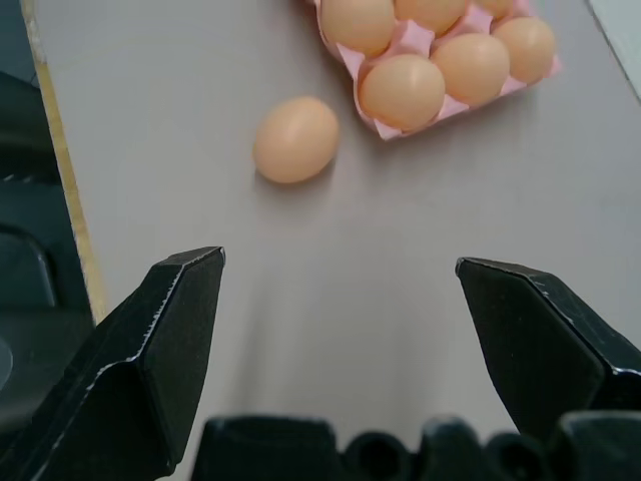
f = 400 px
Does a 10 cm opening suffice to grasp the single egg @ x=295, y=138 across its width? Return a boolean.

True

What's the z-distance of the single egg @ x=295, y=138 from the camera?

19.1 cm.

